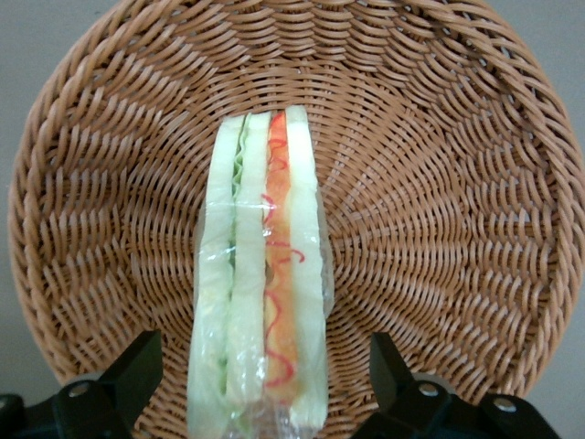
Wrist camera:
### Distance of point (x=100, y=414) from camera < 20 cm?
yes

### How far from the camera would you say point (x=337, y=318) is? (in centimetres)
approximately 23.2 cm

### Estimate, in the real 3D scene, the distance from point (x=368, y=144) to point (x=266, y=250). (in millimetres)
approximately 103 mm

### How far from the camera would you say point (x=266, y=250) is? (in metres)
approximately 0.142 m

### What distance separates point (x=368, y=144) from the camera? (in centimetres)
approximately 20.8 cm

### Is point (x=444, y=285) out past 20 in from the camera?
no

